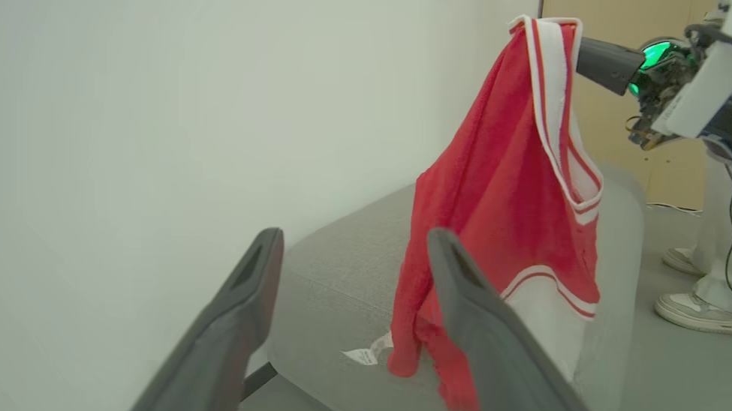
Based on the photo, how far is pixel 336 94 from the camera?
82.4 centimetres

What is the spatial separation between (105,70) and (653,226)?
189.2cm

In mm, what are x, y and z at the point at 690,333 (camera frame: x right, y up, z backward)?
(868, -342, -920)

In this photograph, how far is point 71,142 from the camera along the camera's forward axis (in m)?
0.459

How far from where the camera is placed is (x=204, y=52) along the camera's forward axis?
0.566m

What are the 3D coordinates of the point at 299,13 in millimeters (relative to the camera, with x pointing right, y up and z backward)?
(-124, 361, -686)

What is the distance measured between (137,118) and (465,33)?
1.100 metres

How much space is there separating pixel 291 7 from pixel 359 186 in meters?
0.461

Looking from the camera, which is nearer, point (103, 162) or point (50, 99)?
point (50, 99)

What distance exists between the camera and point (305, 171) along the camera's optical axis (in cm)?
80.7

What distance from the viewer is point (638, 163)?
1.623 metres

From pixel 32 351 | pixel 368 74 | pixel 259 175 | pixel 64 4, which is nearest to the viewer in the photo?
pixel 64 4

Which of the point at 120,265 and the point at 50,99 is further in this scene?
the point at 120,265

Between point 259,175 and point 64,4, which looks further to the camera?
point 259,175

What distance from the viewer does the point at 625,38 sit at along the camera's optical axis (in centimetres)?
150.8

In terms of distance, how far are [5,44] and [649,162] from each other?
2076 millimetres

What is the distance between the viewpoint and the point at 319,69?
76.0cm

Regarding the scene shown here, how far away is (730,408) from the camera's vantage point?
0.694 metres

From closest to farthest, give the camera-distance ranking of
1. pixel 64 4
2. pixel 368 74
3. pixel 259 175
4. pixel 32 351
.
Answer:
pixel 64 4
pixel 32 351
pixel 259 175
pixel 368 74

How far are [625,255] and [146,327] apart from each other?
3.093 ft

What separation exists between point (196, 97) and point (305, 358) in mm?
463

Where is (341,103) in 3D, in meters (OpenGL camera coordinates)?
(-0.055, 0.234, -0.844)

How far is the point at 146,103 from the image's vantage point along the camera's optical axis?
0.519 m
